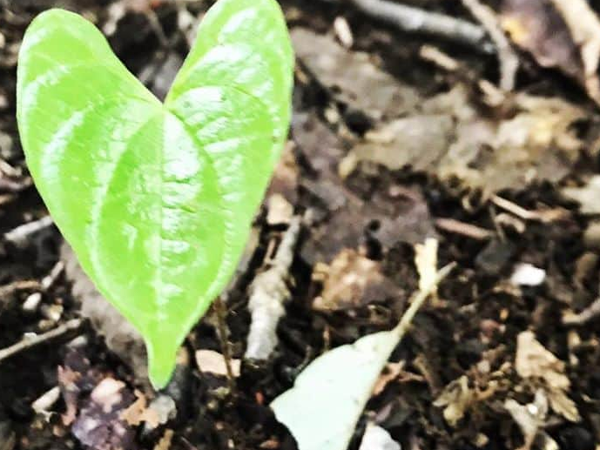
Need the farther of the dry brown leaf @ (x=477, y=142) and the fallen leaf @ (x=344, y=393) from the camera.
the dry brown leaf
